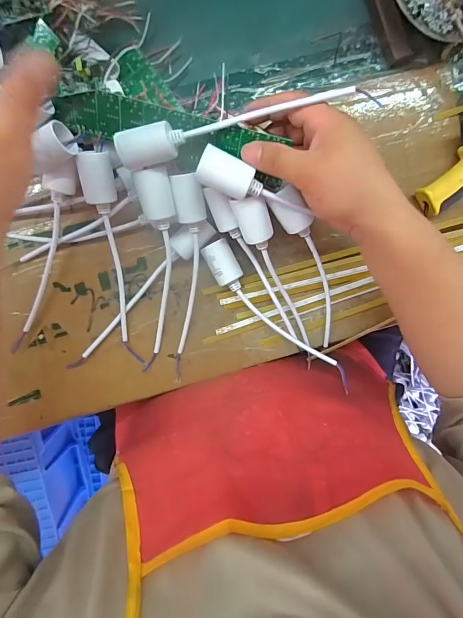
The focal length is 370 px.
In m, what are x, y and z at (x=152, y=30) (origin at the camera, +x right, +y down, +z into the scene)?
(-0.077, -0.275, 0.365)

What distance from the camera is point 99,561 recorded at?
0.23 metres

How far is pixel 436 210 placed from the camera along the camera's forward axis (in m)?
0.37

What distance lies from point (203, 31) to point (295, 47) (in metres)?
0.10

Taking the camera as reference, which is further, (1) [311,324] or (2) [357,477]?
(1) [311,324]

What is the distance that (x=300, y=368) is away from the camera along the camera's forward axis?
393 mm

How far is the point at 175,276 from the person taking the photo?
391mm

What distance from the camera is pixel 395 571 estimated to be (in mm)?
199

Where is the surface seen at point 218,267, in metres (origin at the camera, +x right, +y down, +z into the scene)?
(-0.013, -0.041, 0.366)

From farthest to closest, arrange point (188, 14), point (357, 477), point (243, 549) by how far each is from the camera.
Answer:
point (188, 14), point (357, 477), point (243, 549)

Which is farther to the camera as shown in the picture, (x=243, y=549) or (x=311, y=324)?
(x=311, y=324)

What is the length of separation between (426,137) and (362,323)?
212 millimetres

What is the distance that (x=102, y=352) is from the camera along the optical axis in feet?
1.29

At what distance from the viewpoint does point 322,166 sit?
0.27 m

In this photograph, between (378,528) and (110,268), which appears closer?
(378,528)

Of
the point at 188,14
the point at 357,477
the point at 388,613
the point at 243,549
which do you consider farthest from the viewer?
the point at 188,14

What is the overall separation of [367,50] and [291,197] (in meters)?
0.21

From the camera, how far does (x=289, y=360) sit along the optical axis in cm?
40.3

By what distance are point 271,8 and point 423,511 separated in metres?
0.47

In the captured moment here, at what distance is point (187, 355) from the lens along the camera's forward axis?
40.1 cm

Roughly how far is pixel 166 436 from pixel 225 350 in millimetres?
110

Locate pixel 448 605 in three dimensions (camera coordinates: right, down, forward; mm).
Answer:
(112, 152, 183)

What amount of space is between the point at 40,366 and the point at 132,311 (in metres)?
0.11
